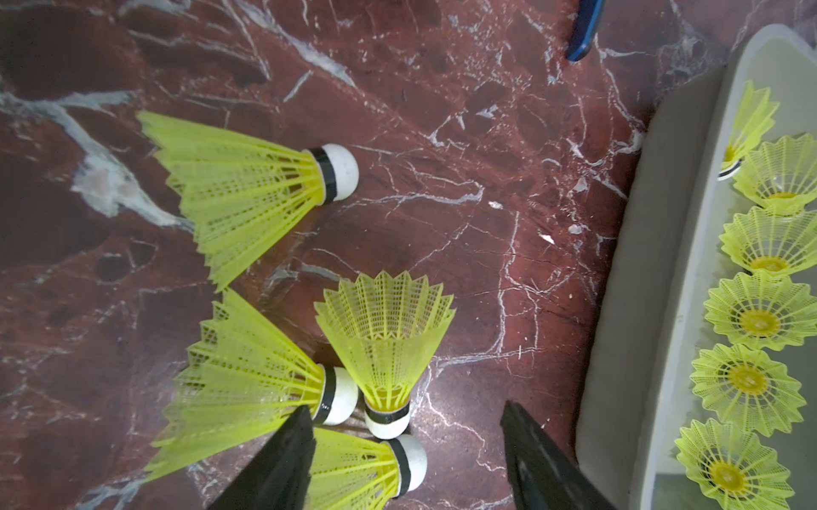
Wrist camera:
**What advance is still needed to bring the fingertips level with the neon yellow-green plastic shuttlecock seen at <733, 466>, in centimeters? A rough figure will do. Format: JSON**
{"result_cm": 9}

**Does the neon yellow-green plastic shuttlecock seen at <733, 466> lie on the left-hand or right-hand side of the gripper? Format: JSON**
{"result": "right"}

